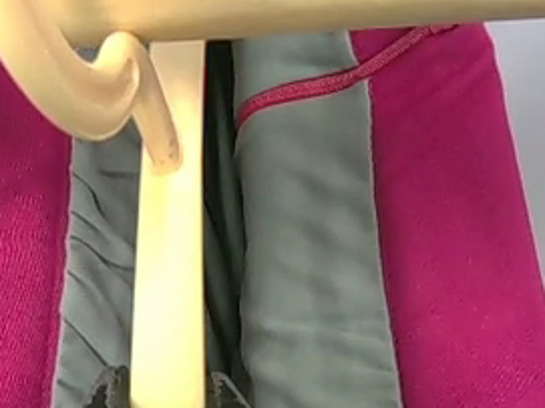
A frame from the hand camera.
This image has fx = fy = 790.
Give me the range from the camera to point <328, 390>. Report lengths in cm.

I'd estimate 16.7 centimeters.

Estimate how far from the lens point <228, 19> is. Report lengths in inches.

That's 4.7 inches.

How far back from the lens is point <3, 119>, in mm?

The camera is 200 millimeters from point <3, 119>.

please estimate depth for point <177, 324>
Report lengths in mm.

Maybe 127 millimeters.

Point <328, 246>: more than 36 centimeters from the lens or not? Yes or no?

no

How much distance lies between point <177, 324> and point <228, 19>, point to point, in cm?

I get 4.8 centimeters.

